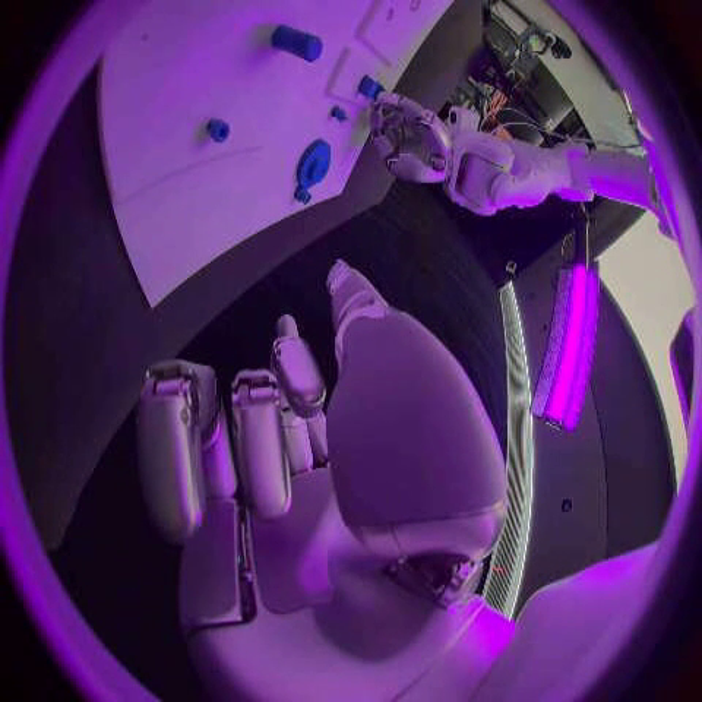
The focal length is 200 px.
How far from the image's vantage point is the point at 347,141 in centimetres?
25.5

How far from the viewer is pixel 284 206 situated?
26.4 centimetres

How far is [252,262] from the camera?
29.9 centimetres

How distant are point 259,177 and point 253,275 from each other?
6.94 inches

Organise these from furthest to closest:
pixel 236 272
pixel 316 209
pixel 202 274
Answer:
pixel 316 209, pixel 236 272, pixel 202 274

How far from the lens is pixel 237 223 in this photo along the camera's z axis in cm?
20.2

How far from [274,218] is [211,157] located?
0.155 meters

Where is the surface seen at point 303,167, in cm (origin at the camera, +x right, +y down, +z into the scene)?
(-5.6, -19.4, 21.6)

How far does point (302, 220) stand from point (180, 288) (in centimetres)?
24.3

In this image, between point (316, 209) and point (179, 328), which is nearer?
point (179, 328)

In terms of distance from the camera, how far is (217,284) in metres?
0.250

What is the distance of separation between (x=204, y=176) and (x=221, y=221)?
0.197ft

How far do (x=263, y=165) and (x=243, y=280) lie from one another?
17.7cm

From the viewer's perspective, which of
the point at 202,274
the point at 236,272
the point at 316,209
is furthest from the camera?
the point at 316,209

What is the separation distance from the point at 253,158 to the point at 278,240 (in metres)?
0.175

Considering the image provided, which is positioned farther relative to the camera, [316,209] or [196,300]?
[316,209]

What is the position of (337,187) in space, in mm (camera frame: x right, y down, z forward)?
(-18, -272, 360)

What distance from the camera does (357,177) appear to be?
398 millimetres

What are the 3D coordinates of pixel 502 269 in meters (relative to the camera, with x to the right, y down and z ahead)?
(1.992, -0.818, 1.959)

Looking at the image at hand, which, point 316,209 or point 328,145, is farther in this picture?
point 316,209

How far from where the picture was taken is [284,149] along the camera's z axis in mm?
176

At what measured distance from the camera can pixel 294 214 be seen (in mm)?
307

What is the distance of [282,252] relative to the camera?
1.219 feet
